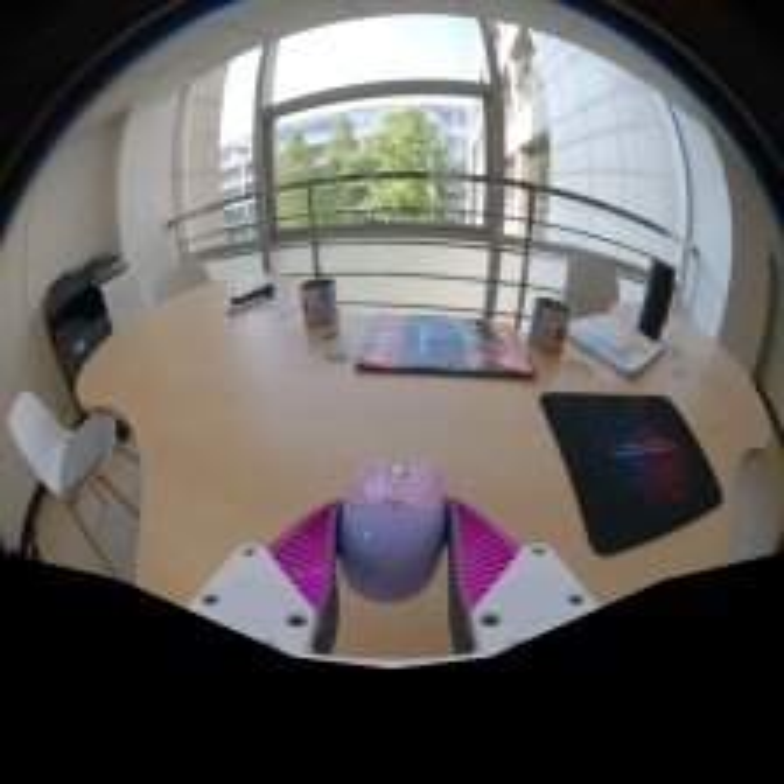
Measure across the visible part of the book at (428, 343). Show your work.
True size ≈ 27.6 cm
Opposite edges: (366, 340), (523, 348)
Size in pixels = √((523 - 366)² + (348 - 340)²) = 157 px
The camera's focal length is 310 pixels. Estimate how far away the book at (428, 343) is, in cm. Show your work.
Distance = focal length · true size / size in pixels = 310 · 27.6 / 157 = 54.5 cm
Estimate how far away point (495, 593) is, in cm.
7.0
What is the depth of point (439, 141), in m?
1.333
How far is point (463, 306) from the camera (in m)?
1.891
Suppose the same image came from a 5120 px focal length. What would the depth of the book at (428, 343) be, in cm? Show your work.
Distance = focal length · true size / size in pixels = 5120 · 27.6 / 157 = 900.1 cm
